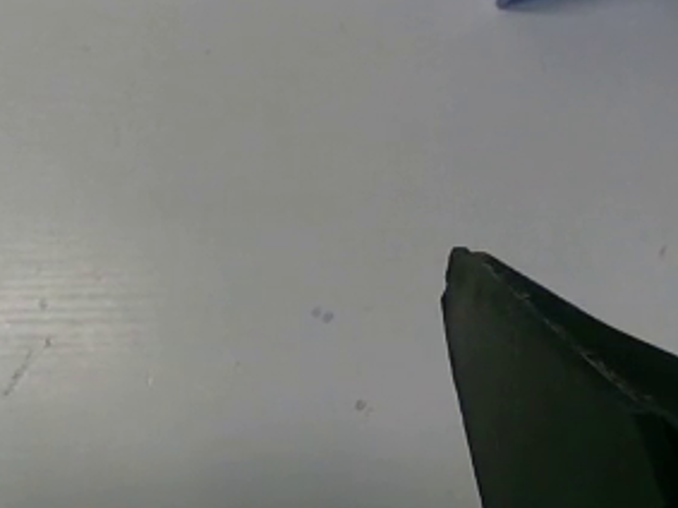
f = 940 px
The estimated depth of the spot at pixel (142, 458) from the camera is 14.9 inches.
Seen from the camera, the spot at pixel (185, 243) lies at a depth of 15.6 inches.
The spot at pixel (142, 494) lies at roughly 14.9 inches from the camera.
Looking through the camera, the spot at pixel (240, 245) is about 15.8 inches away.
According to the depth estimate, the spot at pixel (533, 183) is 17.4 inches from the camera.
